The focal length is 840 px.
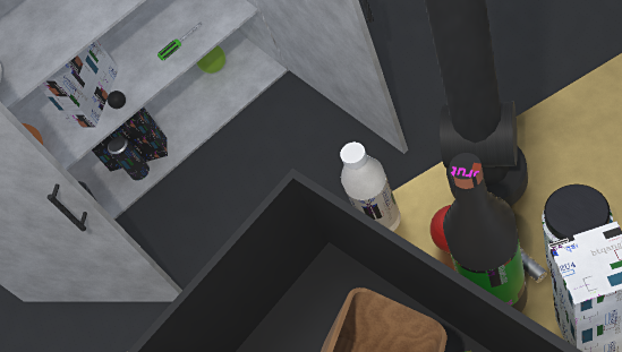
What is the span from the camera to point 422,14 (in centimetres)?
221.1

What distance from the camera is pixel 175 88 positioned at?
230.4 centimetres

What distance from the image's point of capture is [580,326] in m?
0.849

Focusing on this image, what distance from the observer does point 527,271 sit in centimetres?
102.9

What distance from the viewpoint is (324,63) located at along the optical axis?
196.2cm

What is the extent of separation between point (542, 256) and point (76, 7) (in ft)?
4.034

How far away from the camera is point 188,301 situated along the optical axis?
96.6cm

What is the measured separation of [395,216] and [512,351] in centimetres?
25.2

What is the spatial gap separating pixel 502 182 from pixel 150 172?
1.276 metres

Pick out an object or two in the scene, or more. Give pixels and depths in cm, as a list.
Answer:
- box (598, 293): 79.8 cm
- bottle (368, 186): 102.8 cm

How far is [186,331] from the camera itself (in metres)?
0.990

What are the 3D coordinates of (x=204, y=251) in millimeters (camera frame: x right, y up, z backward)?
(-252, -179, -2005)

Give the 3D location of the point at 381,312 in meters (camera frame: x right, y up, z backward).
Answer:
(0.073, -0.143, -0.881)

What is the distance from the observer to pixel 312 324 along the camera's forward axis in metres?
1.083
